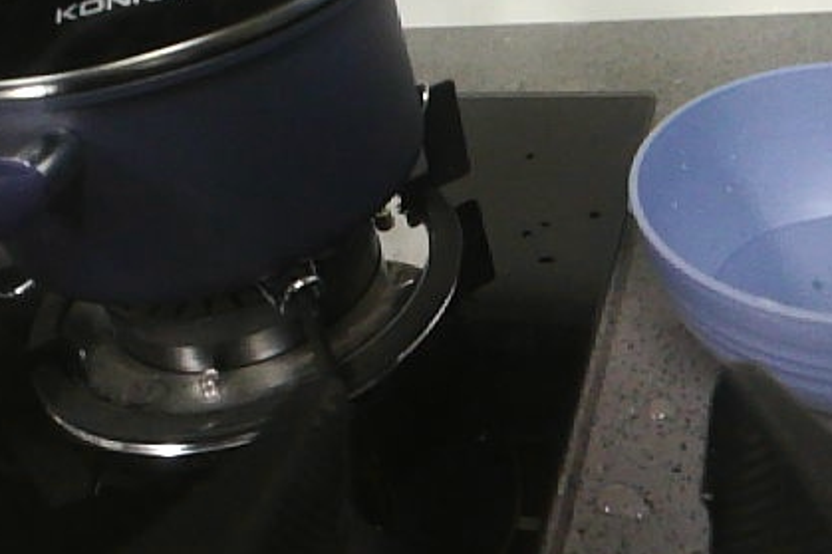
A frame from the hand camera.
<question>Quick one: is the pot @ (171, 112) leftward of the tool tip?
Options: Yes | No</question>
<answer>Yes</answer>
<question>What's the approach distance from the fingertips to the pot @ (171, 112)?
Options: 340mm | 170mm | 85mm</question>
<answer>170mm</answer>
